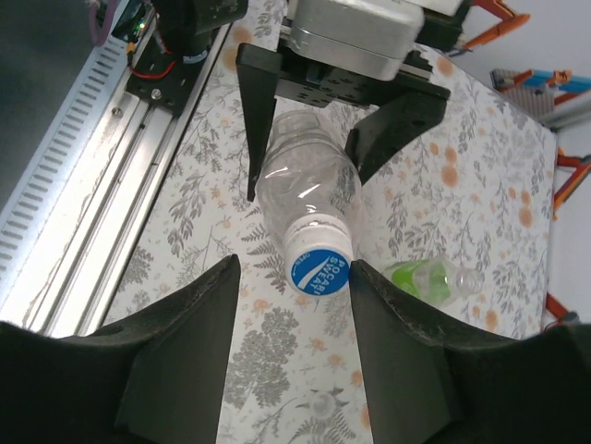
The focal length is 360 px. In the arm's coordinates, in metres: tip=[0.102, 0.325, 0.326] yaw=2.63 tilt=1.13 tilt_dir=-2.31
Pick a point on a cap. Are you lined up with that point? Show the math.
Cap: at (317, 240)
Spot straight below the gripper: (184, 287)
Offset right in the picture ≈ 0.015 m
Offset up in the picture ≈ 0.013 m
Picture right, in the arm's axes = (cos(yaw), sin(yaw)) = (cos(2.63), sin(2.63)) = (-0.872, 0.490)
Picture up, in the arm's axes = (-sin(yaw), cos(yaw)) = (-0.490, -0.872)
Move = offset right × picture right + offset up × picture up = 0.015 × (-0.872, 0.490) + 0.013 × (-0.490, -0.872) = (-0.019, -0.004) m
New position = tip + move = (0.102, 0.325) + (-0.019, -0.004) = (0.083, 0.321) m
Distance to move = √((-0.019)² + (-0.004)²) = 0.019 m
Lined up (within 0.02 m)? 0.019 < 0.02, so yes
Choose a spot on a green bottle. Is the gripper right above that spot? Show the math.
Green bottle: at (434, 279)
Spot straight below the gripper: (184, 287)
Offset right in the picture ≈ 0.271 m
Offset up in the picture ≈ 0.010 m
Picture right, in the arm's axes = (cos(yaw), sin(yaw)) = (cos(2.63), sin(2.63)) = (-0.872, 0.490)
Picture up, in the arm's axes = (-sin(yaw), cos(yaw)) = (-0.490, -0.872)
Move = offset right × picture right + offset up × picture up = 0.271 × (-0.872, 0.490) + 0.010 × (-0.490, -0.872) = (-0.241, 0.124) m
New position = tip + move = (0.102, 0.325) + (-0.241, 0.124) = (-0.139, 0.449) m
Distance to move = √((-0.241)² + 0.124²) = 0.271 m
Lined up (within 0.02 m)? 0.271 ≥ 0.02, so no
